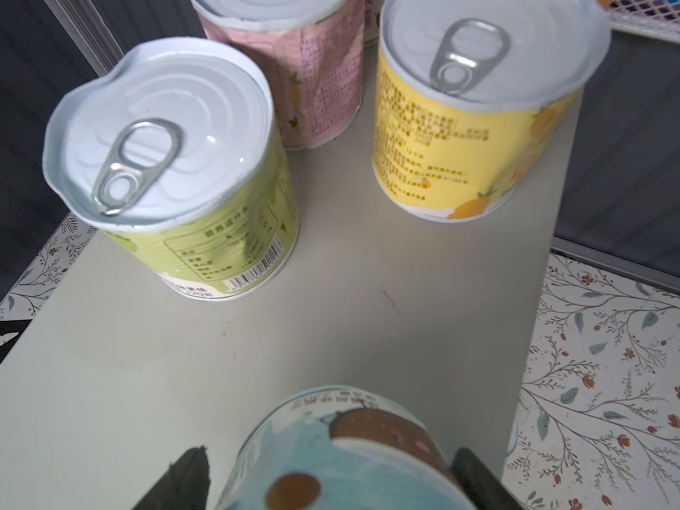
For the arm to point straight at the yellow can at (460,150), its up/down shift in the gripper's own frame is 7 centimetres up.
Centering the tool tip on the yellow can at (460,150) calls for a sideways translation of 5 centimetres right.
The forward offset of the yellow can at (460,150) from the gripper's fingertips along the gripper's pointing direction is 6 centimetres.
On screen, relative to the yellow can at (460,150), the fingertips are lower.
